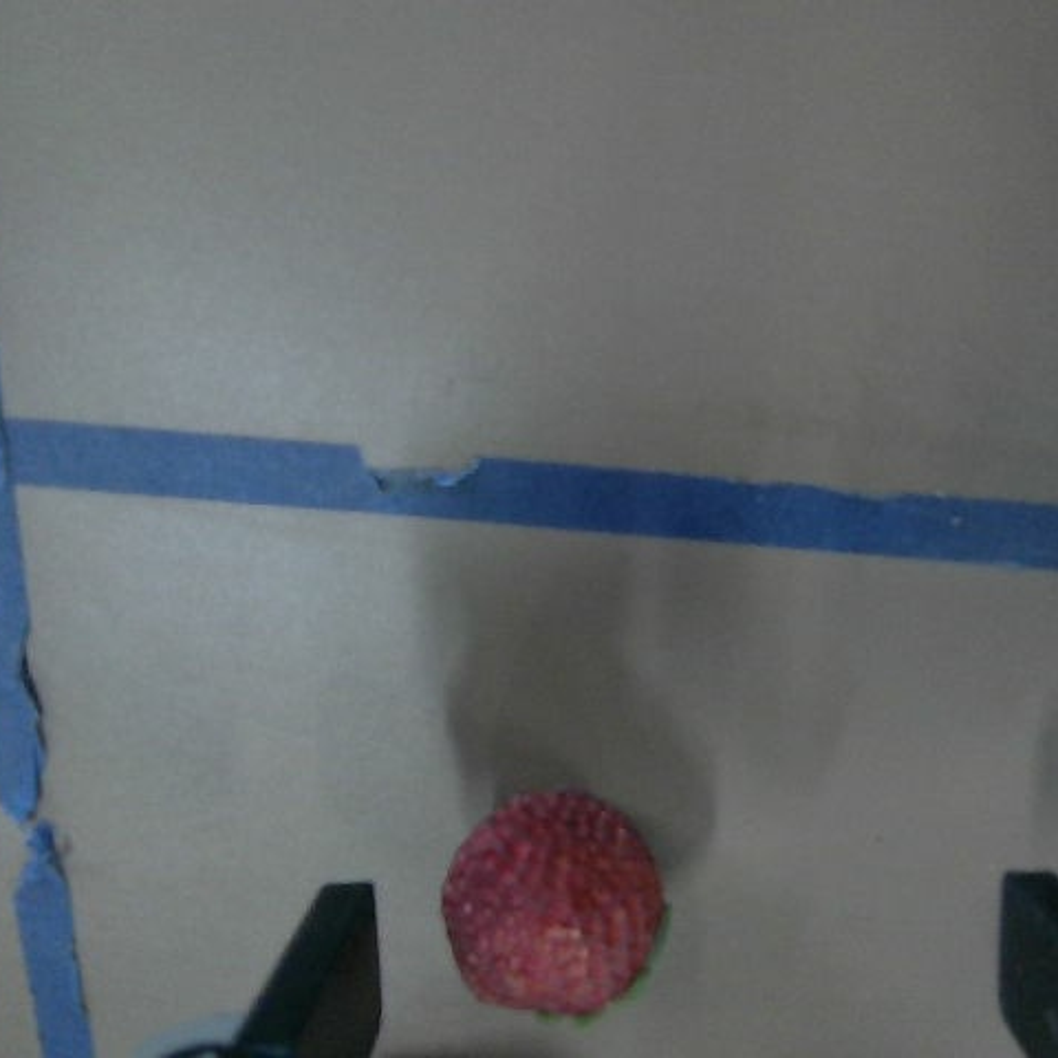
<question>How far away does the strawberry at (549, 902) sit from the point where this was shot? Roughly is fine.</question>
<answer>13 cm</answer>
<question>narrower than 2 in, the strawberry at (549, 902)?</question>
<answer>Yes</answer>
